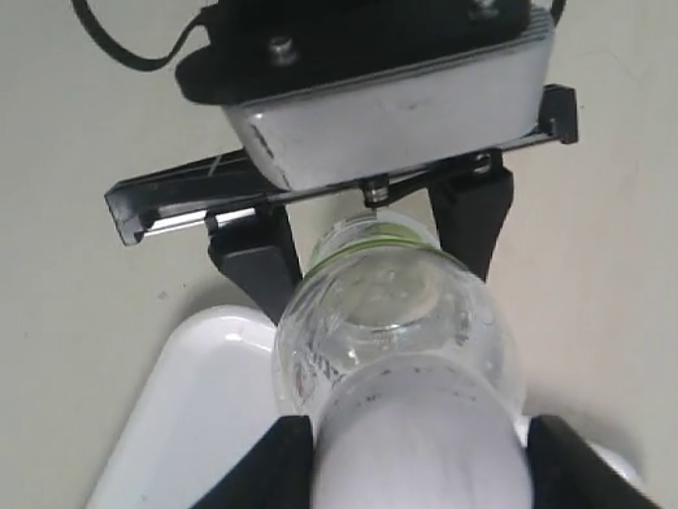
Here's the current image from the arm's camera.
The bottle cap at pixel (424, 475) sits 2.5 centimetres from the gripper's fingertips.
